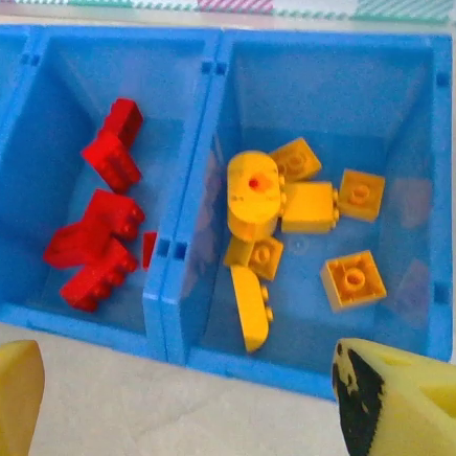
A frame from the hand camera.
From the camera's view, a person staring at the red lego at 93,283 hears 'look at the yellow lego at 350,277'. Which way do they turn, left or right?
=> Right
Would swinging the camera left bring the red lego at 93,283 closer to the middle of the image?
=> Yes
The blue bin at 367,97 lands on which side, right or left, if the image is flipped side-to-side?
=> Left
